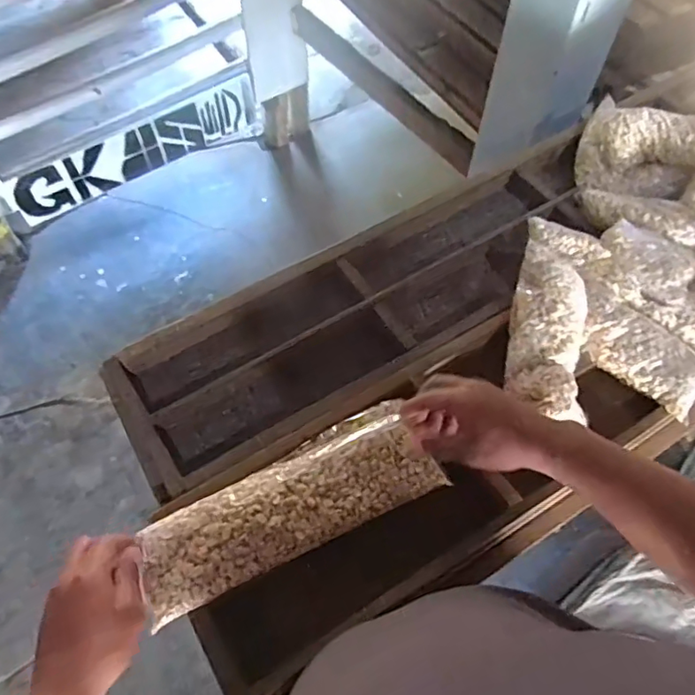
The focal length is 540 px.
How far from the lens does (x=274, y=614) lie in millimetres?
534

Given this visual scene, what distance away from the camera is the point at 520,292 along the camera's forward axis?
2.093 feet

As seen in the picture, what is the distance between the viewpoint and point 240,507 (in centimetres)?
52.7

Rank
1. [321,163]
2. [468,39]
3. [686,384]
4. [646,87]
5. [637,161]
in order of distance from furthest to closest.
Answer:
[321,163]
[468,39]
[646,87]
[637,161]
[686,384]

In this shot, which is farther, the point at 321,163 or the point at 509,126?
the point at 321,163

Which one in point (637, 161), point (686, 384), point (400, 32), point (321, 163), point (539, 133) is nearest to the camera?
point (686, 384)

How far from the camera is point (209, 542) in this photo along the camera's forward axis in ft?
1.669

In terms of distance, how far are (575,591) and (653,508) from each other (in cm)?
117.7

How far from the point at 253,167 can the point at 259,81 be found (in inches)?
13.24

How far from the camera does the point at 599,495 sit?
1.511ft

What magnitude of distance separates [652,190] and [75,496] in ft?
5.315

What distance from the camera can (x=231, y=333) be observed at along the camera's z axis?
72.1cm

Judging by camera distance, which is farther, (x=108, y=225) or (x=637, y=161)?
(x=108, y=225)

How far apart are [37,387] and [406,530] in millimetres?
1547

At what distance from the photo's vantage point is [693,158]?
74.9 cm

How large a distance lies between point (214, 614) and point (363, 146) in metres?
2.013

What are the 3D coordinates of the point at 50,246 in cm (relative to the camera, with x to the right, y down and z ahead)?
(-105.7, -36.1, 193.4)

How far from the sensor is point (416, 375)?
62.4 centimetres

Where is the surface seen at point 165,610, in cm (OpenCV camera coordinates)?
(-16.5, 23.9, 49.3)

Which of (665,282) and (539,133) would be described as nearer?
(665,282)

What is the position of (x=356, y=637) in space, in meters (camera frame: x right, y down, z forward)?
(0.007, 0.233, 0.435)

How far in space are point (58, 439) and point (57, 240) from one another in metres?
0.749

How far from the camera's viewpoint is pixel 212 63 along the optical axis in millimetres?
2367
